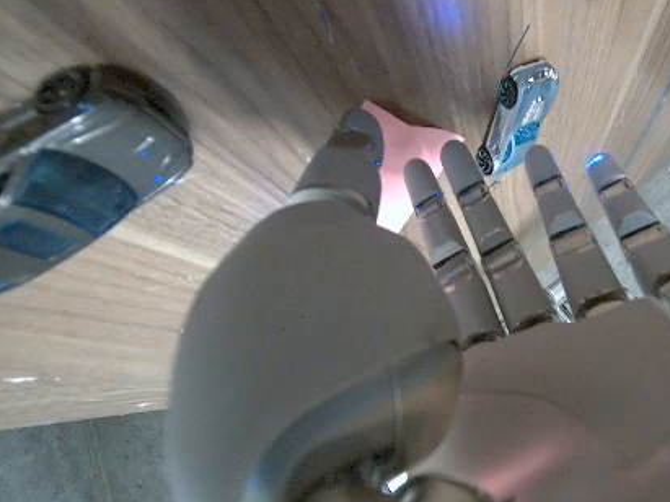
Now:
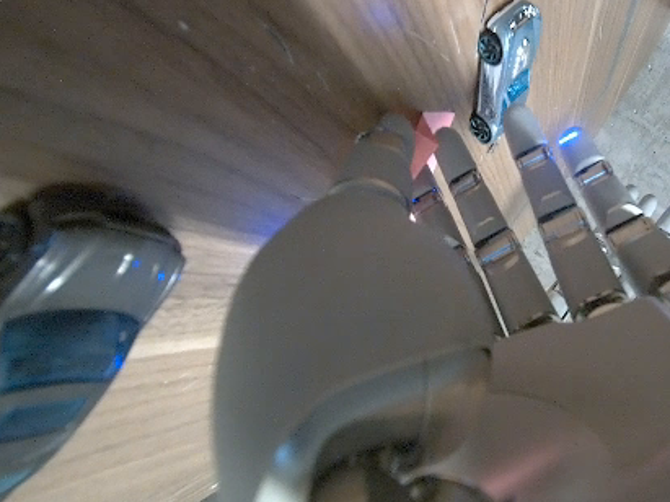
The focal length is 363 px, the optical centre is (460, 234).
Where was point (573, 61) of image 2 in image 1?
[589, 131]
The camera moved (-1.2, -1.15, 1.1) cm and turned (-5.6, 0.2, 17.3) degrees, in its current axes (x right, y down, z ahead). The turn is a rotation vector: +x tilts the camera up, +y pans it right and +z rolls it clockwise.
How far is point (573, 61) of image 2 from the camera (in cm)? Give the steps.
Same point in image 1: (589, 131)
Lens distortion: small, but non-square pixels can throw off triangulation
Depth: about 24.8 cm
